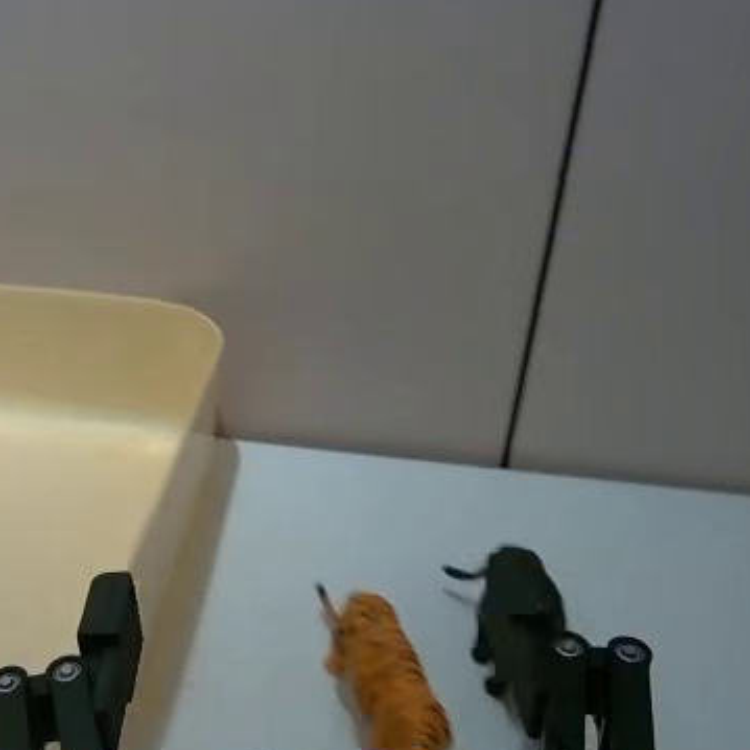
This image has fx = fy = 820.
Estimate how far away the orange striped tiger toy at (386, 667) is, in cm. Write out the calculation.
Real size ≈ 2.4 cm
Edges: (351, 685), (415, 653)
Apparent size = √((415 − 351)² + (685 − 653)²) = 72 px
Distance = focal length × real size / apparent size = 820 × 2.4 / 72 = 27.3 cm
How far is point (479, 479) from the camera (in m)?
0.464
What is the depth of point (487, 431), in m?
0.484
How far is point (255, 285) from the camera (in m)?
0.453
